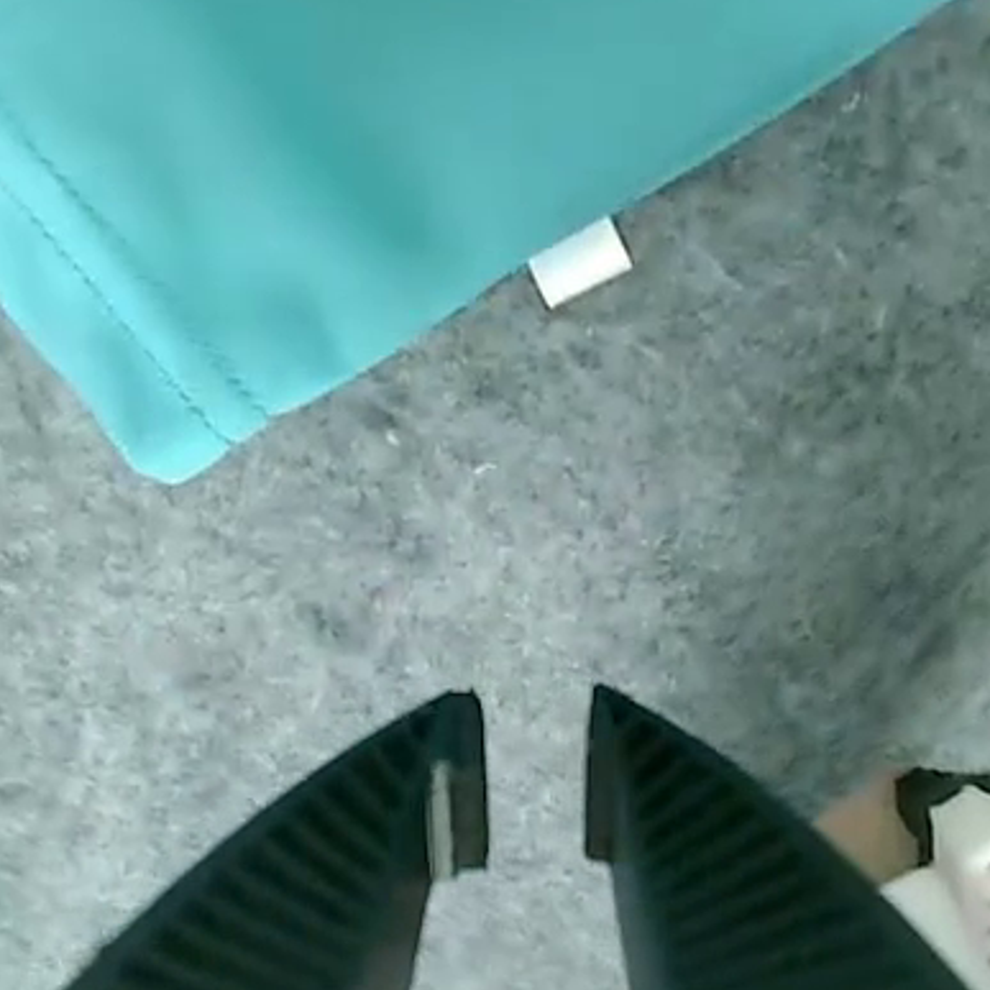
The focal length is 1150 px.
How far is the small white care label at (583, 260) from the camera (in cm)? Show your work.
Physical size ≈ 1.4 cm
Edges: (539, 283), (623, 241)
Size in the image = √((623 - 539)² + (283 - 241)²) = 94 px
Distance = focal length · physical size / size in the image = 1150 · 1.4 / 94 = 17.1 cm
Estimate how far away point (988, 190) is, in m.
0.171
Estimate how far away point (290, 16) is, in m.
0.152
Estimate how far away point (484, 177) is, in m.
0.164
